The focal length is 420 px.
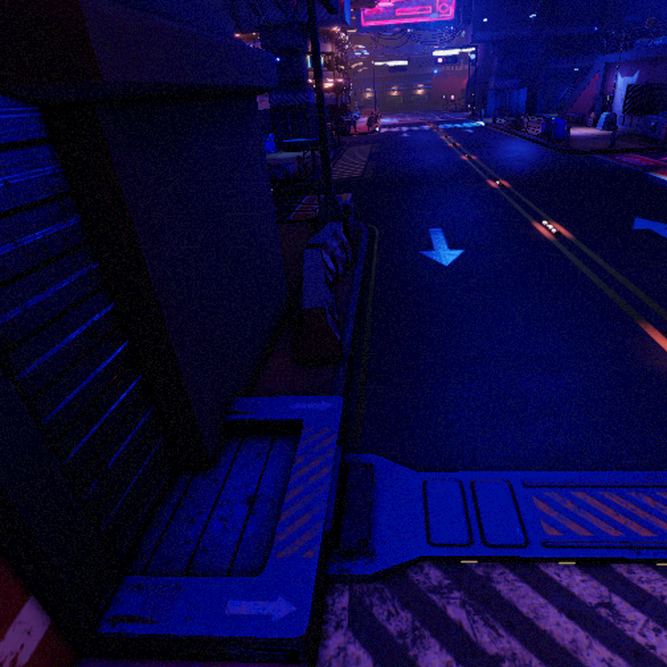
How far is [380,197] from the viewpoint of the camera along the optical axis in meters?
15.7

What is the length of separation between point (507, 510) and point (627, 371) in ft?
10.1

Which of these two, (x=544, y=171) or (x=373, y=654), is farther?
(x=544, y=171)

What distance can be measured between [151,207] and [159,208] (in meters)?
0.12

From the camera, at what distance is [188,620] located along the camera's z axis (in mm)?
3061

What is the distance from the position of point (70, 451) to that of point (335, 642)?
2.35m

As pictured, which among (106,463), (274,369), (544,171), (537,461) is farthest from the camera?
(544,171)

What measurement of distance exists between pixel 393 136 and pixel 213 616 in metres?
37.8

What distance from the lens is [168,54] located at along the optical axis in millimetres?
3266

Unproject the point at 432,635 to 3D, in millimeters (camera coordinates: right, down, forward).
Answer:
(739, 2220, 3152)

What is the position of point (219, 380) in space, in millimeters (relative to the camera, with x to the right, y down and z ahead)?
(-1227, 501, 4762)

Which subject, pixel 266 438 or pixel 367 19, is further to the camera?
pixel 367 19

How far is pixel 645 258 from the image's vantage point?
28.2 ft

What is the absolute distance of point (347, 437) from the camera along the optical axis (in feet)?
16.4

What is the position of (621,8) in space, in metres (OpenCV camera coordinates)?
(27.93, -31.52, 37.79)

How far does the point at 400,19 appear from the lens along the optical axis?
56654 millimetres

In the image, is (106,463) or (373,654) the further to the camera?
(106,463)

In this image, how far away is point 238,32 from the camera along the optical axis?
28731 mm

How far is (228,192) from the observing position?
509 centimetres

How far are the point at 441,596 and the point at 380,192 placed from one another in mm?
15204

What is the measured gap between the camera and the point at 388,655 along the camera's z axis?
3.09 meters

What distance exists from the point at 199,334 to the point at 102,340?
96 cm

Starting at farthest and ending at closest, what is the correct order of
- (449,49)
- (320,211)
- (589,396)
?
(449,49)
(320,211)
(589,396)
